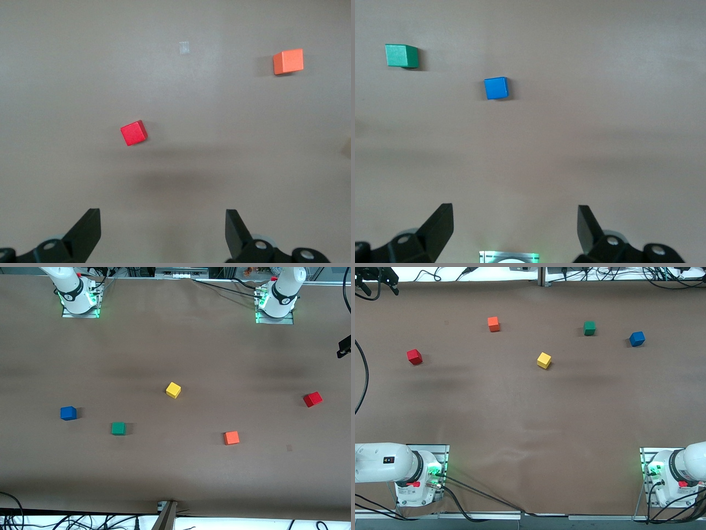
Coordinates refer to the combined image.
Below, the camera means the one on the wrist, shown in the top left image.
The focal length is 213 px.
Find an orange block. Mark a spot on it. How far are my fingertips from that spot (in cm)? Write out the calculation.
Where the fingertips would meet: at (164, 214), depth: about 16.4 cm
Orange block: at (288, 61), depth: about 50.4 cm
Ahead = object depth - fingertip depth = 50.4 - 16.4 = 34.0 cm
Right of the fingertips: about 27.7 cm
Down from the fingertips: about -23.7 cm
Distance = sqrt(ahead^2 + right^2 + down^2) = sqrt(34.0^2 + 27.7^2 + (-23.7)^2) = 49.8 cm
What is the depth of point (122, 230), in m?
0.611
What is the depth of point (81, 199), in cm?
59.5
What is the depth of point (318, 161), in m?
0.585
